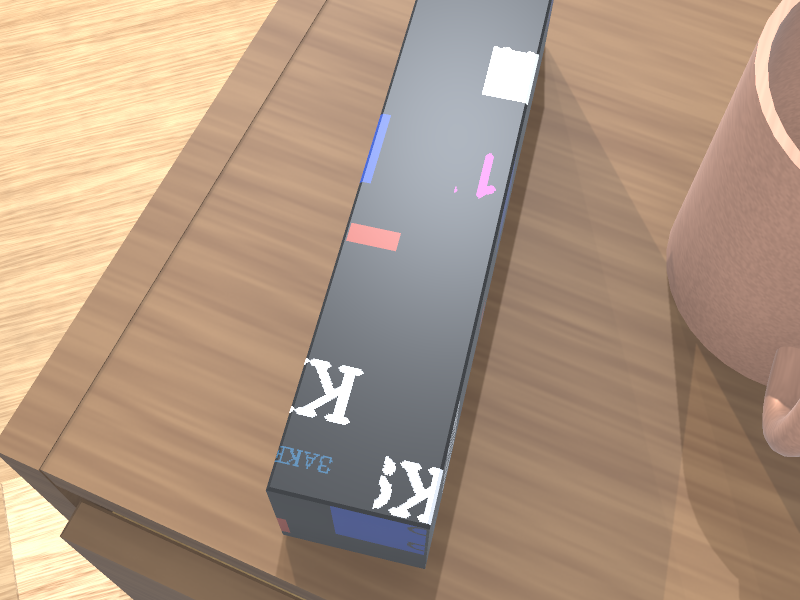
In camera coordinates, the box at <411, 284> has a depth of 26.7 cm.
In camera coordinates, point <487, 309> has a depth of 31.2 cm.
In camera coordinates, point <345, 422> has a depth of 25.1 cm.
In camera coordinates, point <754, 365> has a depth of 29.6 cm.
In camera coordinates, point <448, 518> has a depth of 28.5 cm.
